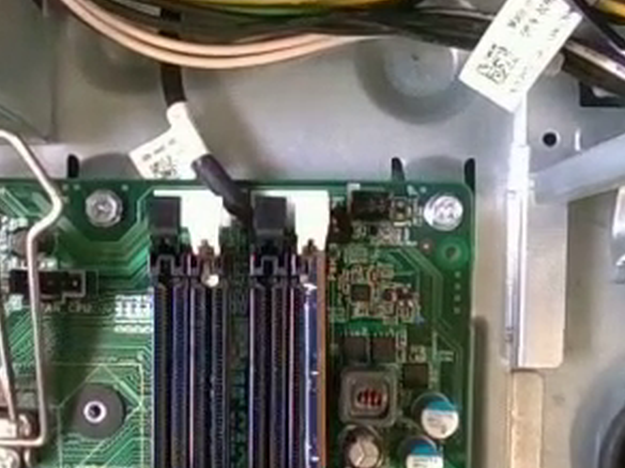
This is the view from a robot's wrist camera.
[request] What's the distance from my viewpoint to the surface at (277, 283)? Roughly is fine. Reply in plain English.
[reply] From where the picture was taken, the surface at (277, 283) is about 17 centimetres away.
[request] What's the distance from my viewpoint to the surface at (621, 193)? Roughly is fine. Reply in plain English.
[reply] From where the picture was taken, the surface at (621, 193) is about 18 centimetres away.
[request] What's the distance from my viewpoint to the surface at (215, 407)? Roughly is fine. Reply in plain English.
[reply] From where the picture was taken, the surface at (215, 407) is about 17 centimetres away.
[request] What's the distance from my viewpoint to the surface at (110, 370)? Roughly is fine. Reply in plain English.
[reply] From where the picture was taken, the surface at (110, 370) is about 18 centimetres away.
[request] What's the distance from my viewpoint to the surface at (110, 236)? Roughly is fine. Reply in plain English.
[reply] From where the picture was taken, the surface at (110, 236) is about 18 centimetres away.
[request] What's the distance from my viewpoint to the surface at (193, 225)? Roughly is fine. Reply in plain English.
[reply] From where the picture was taken, the surface at (193, 225) is about 17 centimetres away.
